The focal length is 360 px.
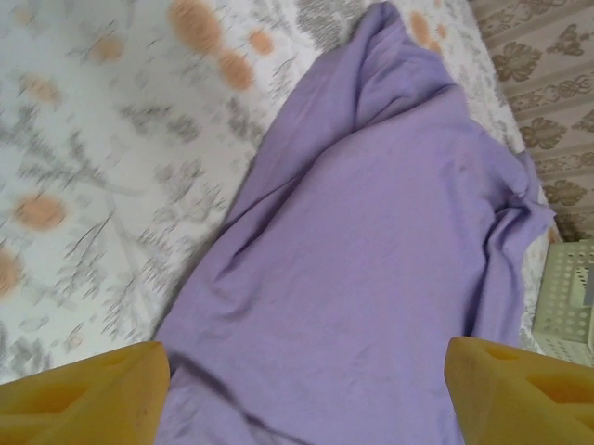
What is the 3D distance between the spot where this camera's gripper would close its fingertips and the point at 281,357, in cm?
20.5

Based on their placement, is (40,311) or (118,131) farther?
(118,131)

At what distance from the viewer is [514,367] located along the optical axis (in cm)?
7.2

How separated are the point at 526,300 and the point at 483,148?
11.26 inches

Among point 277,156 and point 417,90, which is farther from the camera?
point 417,90

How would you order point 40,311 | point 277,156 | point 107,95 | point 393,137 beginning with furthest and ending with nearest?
point 393,137 → point 277,156 → point 107,95 → point 40,311

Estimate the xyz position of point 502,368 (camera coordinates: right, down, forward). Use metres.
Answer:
(0.041, 0.029, 0.072)

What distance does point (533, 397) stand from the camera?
63mm

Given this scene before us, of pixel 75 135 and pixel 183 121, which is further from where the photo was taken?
pixel 183 121

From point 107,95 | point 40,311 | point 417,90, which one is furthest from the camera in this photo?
point 417,90

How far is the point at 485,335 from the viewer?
44.5cm

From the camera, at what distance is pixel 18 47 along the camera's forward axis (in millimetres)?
192

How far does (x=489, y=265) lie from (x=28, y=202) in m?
0.468

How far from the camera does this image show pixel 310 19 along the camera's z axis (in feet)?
1.070

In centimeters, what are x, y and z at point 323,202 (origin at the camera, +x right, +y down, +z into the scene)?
(2.1, -1.8, 32.2)

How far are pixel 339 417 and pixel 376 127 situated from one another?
0.888 feet

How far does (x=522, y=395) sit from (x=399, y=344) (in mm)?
336

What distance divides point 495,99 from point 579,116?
0.147 metres

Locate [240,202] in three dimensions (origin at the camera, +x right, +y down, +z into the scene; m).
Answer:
(-0.044, -0.015, 0.269)

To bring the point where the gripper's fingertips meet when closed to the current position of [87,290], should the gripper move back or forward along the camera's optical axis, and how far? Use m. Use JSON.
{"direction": "forward", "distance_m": 0.111}

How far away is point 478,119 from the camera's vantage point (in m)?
0.525

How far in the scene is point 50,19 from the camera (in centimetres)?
20.1

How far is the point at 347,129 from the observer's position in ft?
1.141

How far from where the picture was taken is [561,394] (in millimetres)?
72

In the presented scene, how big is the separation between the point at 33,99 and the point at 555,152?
0.750 meters

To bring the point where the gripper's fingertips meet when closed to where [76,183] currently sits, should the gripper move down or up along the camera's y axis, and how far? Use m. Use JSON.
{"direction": "up", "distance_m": 0.057}

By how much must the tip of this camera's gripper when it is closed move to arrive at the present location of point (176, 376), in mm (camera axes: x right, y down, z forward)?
(-78, 61, 129)
